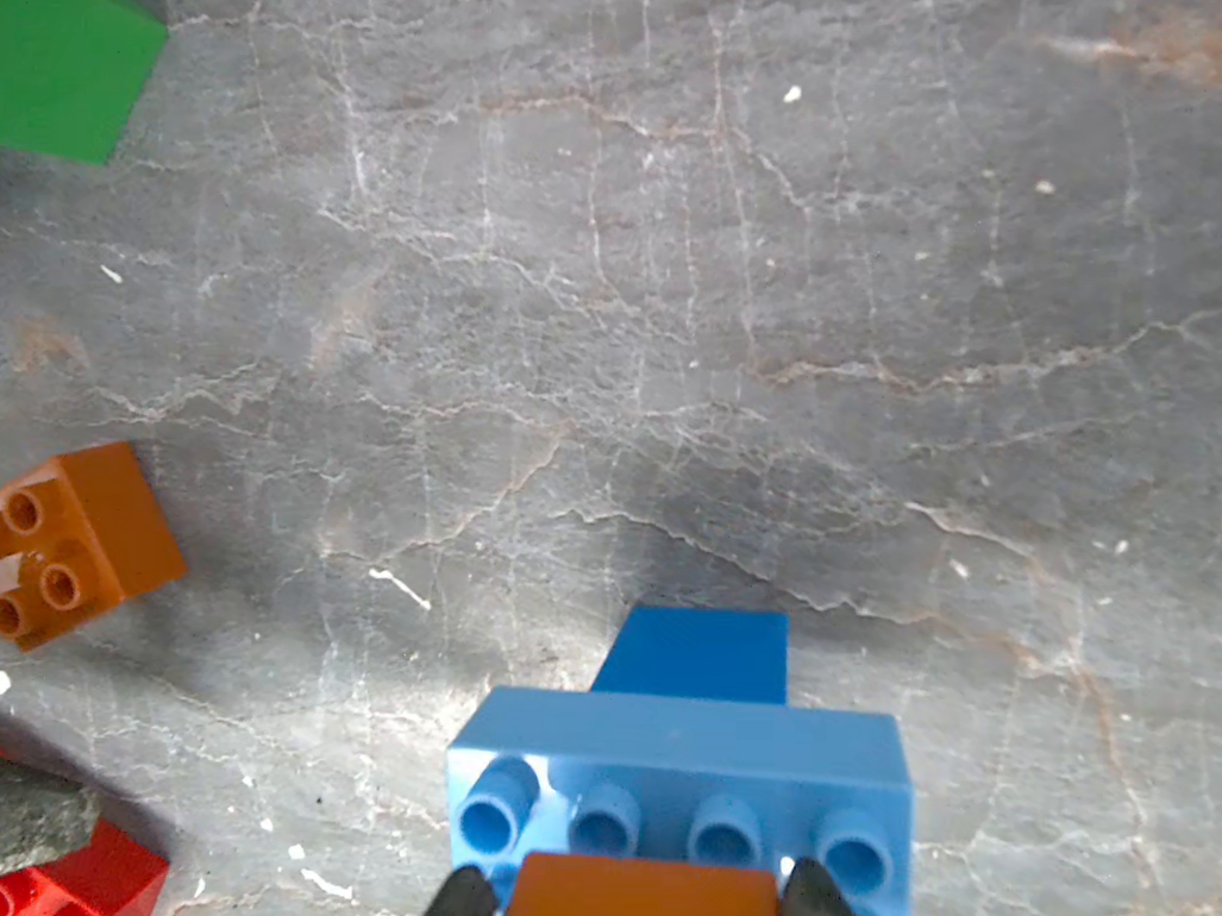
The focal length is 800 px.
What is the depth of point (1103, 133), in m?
0.14
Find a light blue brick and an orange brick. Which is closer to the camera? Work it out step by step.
Light blue brick: pixel (791, 776), depth ≈ 10.4 cm
Orange brick: pixel (69, 547), depth ≈ 16.8 cm
Depths: 10.4 < 16.8
Closer: light blue brick
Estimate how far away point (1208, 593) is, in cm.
14.5
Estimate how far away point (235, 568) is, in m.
0.18
